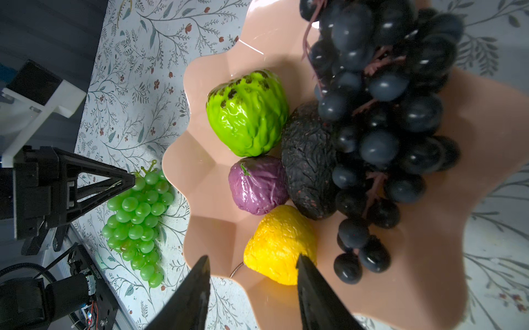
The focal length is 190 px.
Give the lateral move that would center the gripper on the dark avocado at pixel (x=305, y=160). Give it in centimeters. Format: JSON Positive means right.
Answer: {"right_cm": 3.6}
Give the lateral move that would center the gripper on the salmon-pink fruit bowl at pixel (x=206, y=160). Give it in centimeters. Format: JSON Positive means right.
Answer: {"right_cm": -5.7}
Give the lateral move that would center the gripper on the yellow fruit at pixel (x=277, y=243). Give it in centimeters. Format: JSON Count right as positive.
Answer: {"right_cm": 1.5}
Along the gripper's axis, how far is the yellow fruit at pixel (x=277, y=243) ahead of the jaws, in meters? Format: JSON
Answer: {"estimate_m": 0.031}
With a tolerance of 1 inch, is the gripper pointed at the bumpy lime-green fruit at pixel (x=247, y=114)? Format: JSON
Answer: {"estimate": false}
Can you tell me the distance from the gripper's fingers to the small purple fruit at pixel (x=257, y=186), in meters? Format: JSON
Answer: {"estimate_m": 0.068}
